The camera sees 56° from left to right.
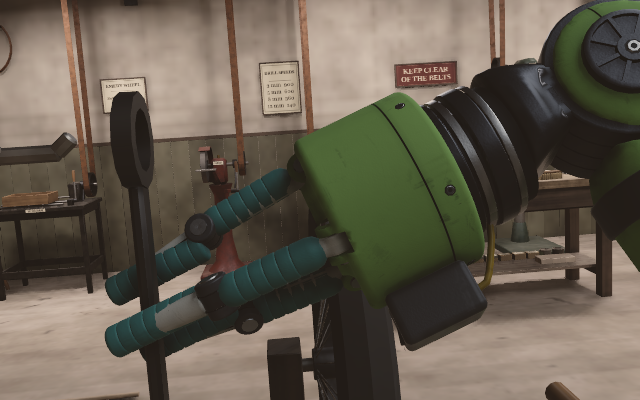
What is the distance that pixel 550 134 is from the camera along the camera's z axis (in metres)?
0.238

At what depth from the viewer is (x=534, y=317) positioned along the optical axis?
155.63 inches

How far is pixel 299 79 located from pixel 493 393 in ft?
12.394

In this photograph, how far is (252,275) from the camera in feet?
0.770

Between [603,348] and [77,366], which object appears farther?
[77,366]

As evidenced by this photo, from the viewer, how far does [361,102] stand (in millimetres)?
5985

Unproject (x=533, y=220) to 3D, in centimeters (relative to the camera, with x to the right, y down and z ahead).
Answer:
(222.2, 21.3, 626.8)

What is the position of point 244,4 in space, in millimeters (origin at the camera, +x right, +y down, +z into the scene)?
(-724, -1875, 5778)

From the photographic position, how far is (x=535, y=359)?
329.9cm

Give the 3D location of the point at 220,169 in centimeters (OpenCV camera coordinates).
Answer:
(-90.5, -27.8, 548.0)

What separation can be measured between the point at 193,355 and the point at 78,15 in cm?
343.3

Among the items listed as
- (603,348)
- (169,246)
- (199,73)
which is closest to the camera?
(169,246)

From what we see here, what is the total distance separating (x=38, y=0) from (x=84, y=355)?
357.7cm

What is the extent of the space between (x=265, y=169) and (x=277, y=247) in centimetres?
79.9

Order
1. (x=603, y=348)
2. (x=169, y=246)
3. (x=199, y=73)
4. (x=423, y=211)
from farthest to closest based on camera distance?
(x=199, y=73) → (x=603, y=348) → (x=169, y=246) → (x=423, y=211)

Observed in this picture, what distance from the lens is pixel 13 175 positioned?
5.803 m

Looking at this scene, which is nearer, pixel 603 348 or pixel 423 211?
pixel 423 211

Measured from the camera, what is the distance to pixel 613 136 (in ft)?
0.787

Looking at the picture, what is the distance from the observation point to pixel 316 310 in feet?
4.474

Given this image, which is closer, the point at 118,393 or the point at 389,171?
the point at 389,171

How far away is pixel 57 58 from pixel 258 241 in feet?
8.503

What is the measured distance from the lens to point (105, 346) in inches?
154.49

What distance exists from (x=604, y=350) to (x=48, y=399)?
3037mm
